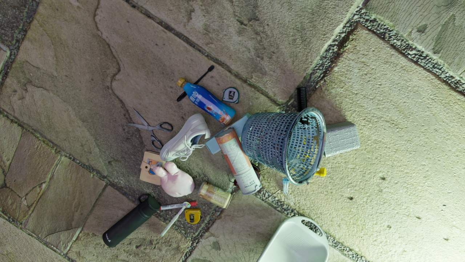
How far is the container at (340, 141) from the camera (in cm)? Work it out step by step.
Edge pixels: (324, 144), (360, 144)
Physical span parallel to the image plane ≈ 11.5 cm
Apparent span = 360 − 324 = 36 px
Focal length ≈ 330 px
Distance = focal length × physical span ÷ apparent span = 330 × 11.5 ÷ 36 = 105.4 cm
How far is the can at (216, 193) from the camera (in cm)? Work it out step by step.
Edge pixels: (199, 187), (229, 202)
Physical span parallel to the image plane ≈ 11.8 cm
Apparent span = √((229 − 199)² + (202 − 187)²) = 34 px
Distance = focal length × physical span ÷ apparent span = 330 × 11.8 ÷ 34 = 114.5 cm
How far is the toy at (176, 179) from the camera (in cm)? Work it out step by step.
Edge pixels: (166, 161), (184, 195)
Physical span parallel to the image plane ≈ 13.6 cm
Apparent span = √((184 − 166)² + (195 − 161)²) = 38 px
Distance = focal length × physical span ÷ apparent span = 330 × 13.6 ÷ 38 = 118.1 cm
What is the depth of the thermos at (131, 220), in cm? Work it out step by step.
Edge pixels: (104, 243), (155, 198)
Physical span parallel to the image plane ≈ 25.4 cm
Apparent span = √((155 − 104)² + (243 − 198)²) = 68 px
Distance = focal length × physical span ÷ apparent span = 330 × 25.4 ÷ 68 = 123.3 cm
